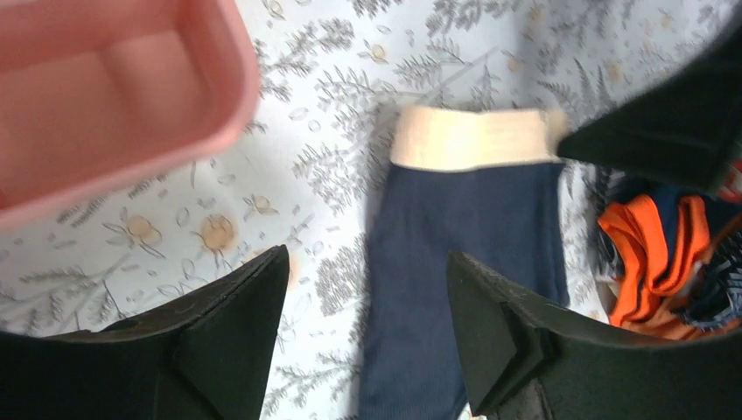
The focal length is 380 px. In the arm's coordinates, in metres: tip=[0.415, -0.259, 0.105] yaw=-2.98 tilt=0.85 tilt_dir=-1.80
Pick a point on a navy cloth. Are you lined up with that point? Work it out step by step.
Navy cloth: pixel (483, 213)
Where the gripper would land if lowered straight down: (310, 229)
Offset right in the picture ≈ 0.122 m
Offset up in the picture ≈ 0.007 m
Picture right, in the arm's axes = (cos(yaw), sin(yaw)) = (cos(-2.98), sin(-2.98)) = (-0.987, -0.161)
Picture up, in the arm's axes = (-sin(yaw), cos(yaw)) = (0.161, -0.987)
Move = offset right * picture right + offset up * picture up = 0.122 * (-0.987, -0.161) + 0.007 * (0.161, -0.987) = (-0.119, -0.027) m
Target = tip + move = (0.415, -0.259) + (-0.119, -0.027) = (0.296, -0.286) m
Distance to move = sqrt((-0.119)^2 + (-0.027)^2) = 0.122 m
Lined up (within 0.02 m)? 0.122 >= 0.02, so no
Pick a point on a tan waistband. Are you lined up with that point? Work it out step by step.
Tan waistband: pixel (449, 140)
Where the gripper would land if lowered straight down: (310, 229)
Offset right in the picture ≈ 0.078 m
Offset up in the picture ≈ 0.054 m
Picture right, in the arm's axes = (cos(yaw), sin(yaw)) = (cos(-2.98), sin(-2.98)) = (-0.987, -0.161)
Picture up, in the arm's axes = (-sin(yaw), cos(yaw)) = (0.161, -0.987)
Move = offset right * picture right + offset up * picture up = 0.078 * (-0.987, -0.161) + 0.054 * (0.161, -0.987) = (-0.068, -0.066) m
Target = tip + move = (0.415, -0.259) + (-0.068, -0.066) = (0.347, -0.325) m
Distance to move = sqrt((-0.068)^2 + (-0.066)^2) = 0.095 m
Lined up (within 0.02 m)? 0.095 >= 0.02, so no
